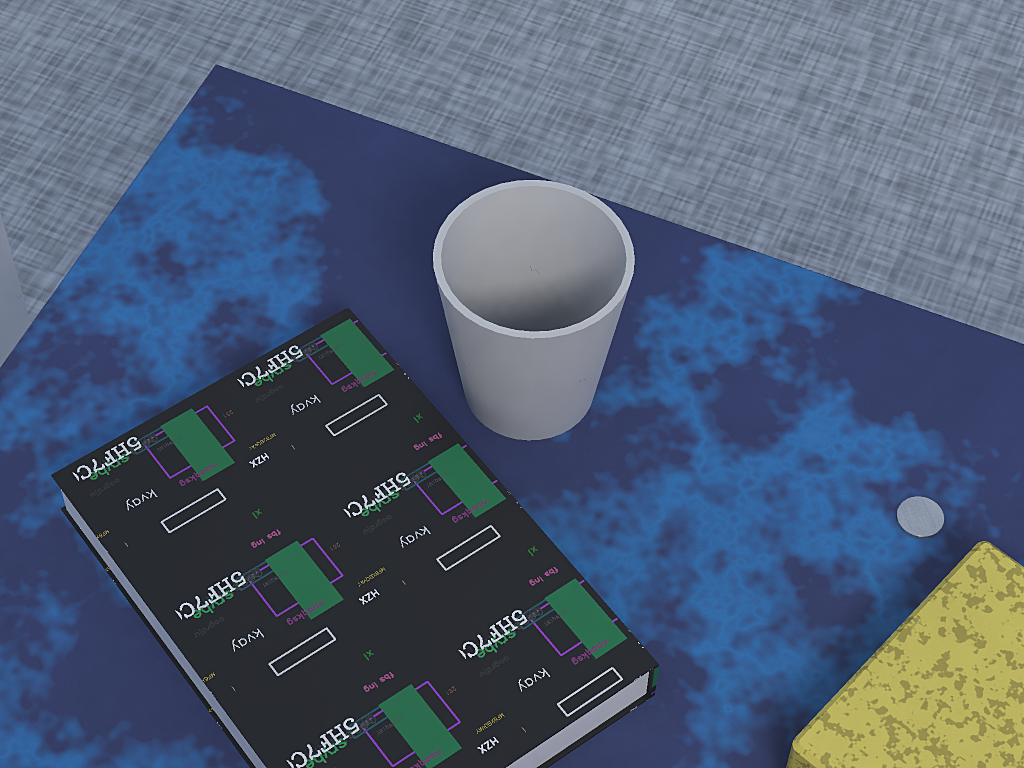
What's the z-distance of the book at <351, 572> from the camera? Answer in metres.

0.803

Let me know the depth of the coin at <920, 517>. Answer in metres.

0.846

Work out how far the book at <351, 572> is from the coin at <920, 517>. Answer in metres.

0.218

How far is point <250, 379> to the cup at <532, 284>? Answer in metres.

0.116

